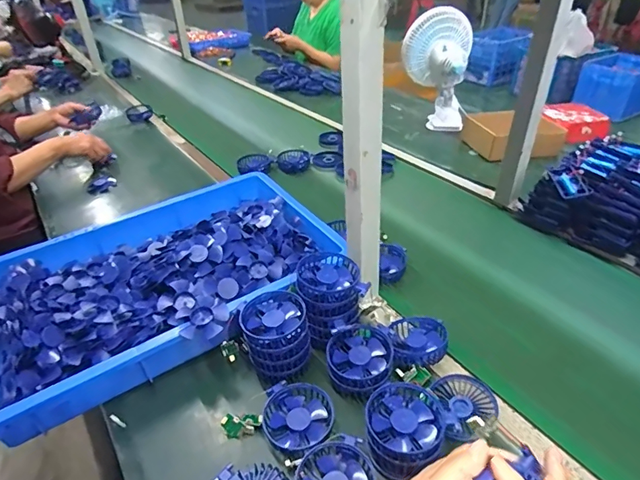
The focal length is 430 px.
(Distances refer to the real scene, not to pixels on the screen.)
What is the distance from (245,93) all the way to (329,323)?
1.56 metres

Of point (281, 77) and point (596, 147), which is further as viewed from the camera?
point (281, 77)

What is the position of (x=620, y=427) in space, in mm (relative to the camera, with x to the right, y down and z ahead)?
(408, 255, 584)

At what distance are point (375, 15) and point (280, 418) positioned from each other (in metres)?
0.51

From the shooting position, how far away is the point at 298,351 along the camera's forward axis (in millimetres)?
605

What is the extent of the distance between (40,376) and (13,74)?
1.44 metres

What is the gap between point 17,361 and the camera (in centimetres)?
60.6

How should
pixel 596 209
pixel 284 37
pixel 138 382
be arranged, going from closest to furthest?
pixel 138 382
pixel 596 209
pixel 284 37

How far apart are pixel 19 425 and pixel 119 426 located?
117mm

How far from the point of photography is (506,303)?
721 mm

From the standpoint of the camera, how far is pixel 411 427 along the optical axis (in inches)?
19.80

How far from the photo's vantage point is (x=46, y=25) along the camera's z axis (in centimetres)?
226.9

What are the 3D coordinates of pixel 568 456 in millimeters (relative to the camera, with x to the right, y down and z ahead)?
(292, 254, 505)

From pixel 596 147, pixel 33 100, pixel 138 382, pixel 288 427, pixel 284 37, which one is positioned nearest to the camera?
pixel 288 427

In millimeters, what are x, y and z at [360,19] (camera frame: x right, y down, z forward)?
(46, -251, 490)

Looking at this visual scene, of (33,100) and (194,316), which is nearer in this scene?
(194,316)

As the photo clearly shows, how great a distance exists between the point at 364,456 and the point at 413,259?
384 millimetres

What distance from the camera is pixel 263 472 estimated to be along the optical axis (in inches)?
19.70

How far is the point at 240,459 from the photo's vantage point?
543 millimetres

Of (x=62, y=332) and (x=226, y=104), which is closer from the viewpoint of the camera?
(x=62, y=332)

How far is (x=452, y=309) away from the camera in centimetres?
72.8

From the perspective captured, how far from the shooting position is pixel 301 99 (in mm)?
1744

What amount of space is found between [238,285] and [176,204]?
31.3 centimetres
